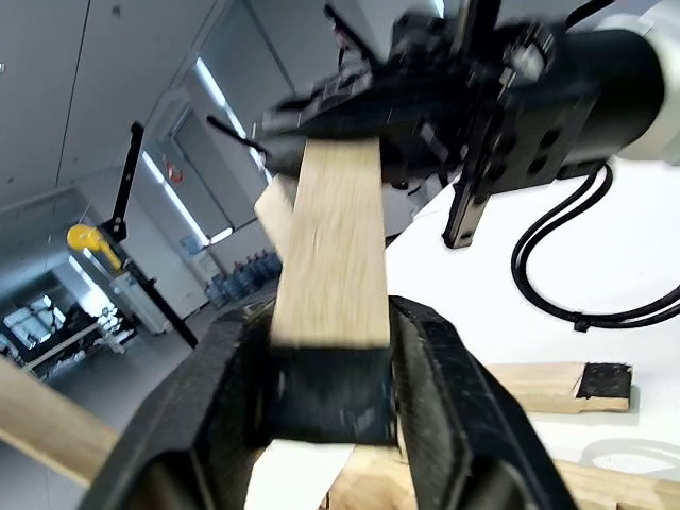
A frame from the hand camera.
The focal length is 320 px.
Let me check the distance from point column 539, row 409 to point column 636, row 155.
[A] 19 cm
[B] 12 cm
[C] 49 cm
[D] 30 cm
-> A
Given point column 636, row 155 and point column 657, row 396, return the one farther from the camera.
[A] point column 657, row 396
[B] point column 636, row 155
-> A
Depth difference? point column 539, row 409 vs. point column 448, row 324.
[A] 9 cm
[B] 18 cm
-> B
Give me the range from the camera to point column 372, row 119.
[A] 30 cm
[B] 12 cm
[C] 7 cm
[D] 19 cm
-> B
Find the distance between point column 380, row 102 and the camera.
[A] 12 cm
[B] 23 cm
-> A
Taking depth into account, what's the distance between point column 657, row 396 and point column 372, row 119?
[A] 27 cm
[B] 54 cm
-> A
